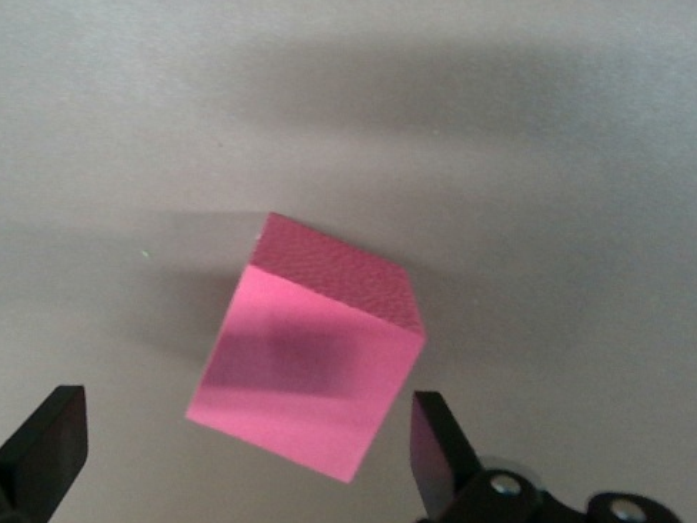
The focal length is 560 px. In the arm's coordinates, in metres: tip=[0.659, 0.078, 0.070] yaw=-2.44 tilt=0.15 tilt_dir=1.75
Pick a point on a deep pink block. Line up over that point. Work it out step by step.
Deep pink block: pixel (323, 336)
Spot straight below the gripper: (255, 393)
Offset right in the picture ~ 0.022 m
Offset up in the picture ~ 0.021 m
Picture right, in the arm's axes = (cos(yaw), sin(yaw)) = (cos(-2.44), sin(-2.44)) = (-0.764, -0.645)
Picture up, in the arm's axes = (-sin(yaw), cos(yaw)) = (0.645, -0.764)
Move = offset right * picture right + offset up * picture up = 0.022 * (-0.764, -0.645) + 0.021 * (0.645, -0.764) = (-0.003, -0.030) m
Goal = tip + move = (0.659, 0.078) + (-0.003, -0.030) = (0.656, 0.048) m
Distance to move = sqrt((-0.003)**2 + (-0.030)**2) = 0.030 m
Already lined up (within 0.02 m)? 0.030 >= 0.02, so no
